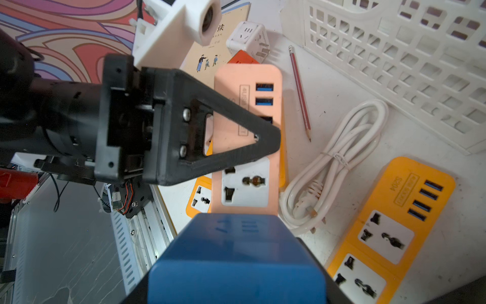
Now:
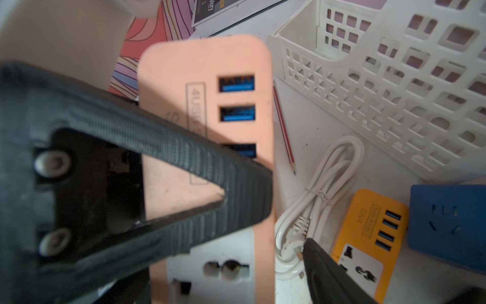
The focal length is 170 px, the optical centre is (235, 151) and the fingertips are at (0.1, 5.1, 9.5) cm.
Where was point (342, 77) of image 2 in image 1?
[370, 30]
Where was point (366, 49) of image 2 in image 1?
out of view
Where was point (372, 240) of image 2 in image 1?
[404, 209]
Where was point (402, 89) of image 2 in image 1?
[441, 34]
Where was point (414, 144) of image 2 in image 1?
[446, 104]
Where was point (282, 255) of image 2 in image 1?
[294, 214]
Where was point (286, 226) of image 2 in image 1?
[299, 187]
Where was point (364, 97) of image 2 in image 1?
[394, 53]
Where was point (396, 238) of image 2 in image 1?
[433, 209]
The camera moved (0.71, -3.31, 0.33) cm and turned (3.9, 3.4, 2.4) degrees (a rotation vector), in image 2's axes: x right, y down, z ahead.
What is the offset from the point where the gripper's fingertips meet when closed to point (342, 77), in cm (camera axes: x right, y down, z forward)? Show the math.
Same point in image 1: (370, 30)
Lens distortion: small, but non-square pixels can throw off triangulation
Depth by eye ≈ 19.4 cm
Right of the camera ≈ 12.2 cm
Down from the camera ≈ -8.0 cm
Offset = (right, down, depth) - fingertips = (12.2, -8.0, 19.4) - (0.1, 5.1, 9.5) = (12.1, -13.1, 9.9) cm
Between the fingers? no
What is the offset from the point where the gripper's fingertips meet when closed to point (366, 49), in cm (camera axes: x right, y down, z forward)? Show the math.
Same point in image 1: out of view, so can't triangulate
Depth by eye ≈ 15.1 cm
Right of the camera ≈ 11.7 cm
Down from the camera ≈ -8.5 cm
Offset = (right, down, depth) - fingertips = (11.7, -8.5, 15.1) - (0.1, 5.1, 9.5) = (11.6, -13.6, 5.6) cm
Between the fingers? no
